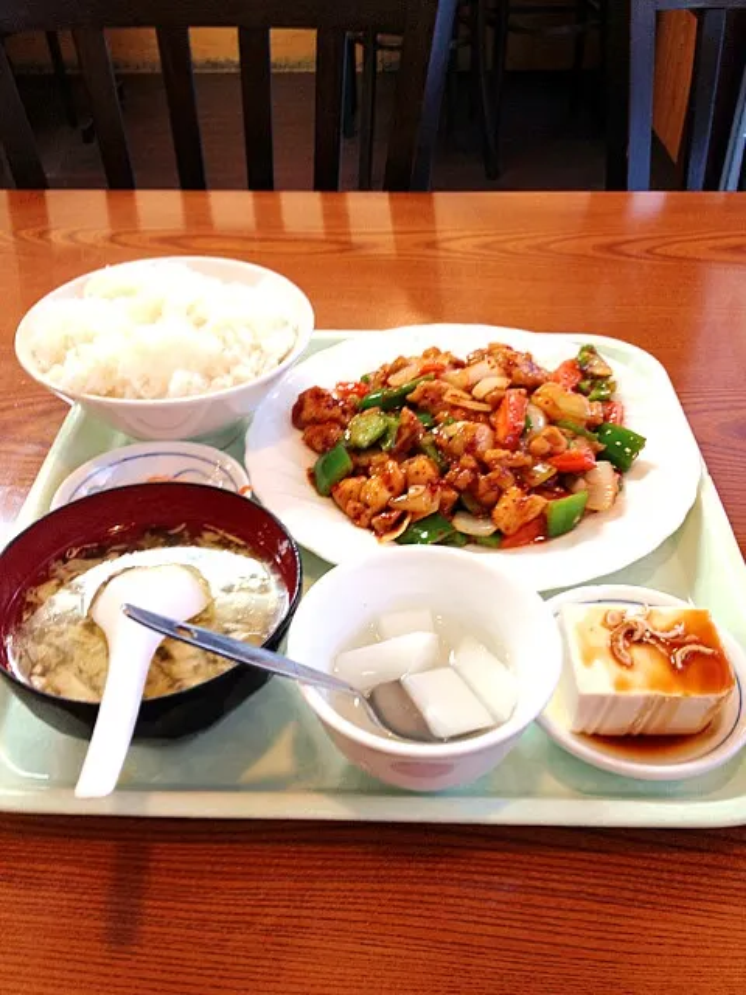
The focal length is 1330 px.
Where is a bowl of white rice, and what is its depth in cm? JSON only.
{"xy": [168, 344], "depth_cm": 67.6}
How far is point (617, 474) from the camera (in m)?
0.676
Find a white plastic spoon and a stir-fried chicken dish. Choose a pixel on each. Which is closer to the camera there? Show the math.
White plastic spoon: at (131, 658), depth ≈ 52.1 cm
Stir-fried chicken dish: at (470, 445), depth ≈ 67.8 cm
Compare the depths: 52.1 < 67.8
Closer: white plastic spoon
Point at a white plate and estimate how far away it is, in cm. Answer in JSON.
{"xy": [541, 562], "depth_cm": 62.7}
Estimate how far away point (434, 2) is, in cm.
87.8
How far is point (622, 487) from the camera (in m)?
0.672
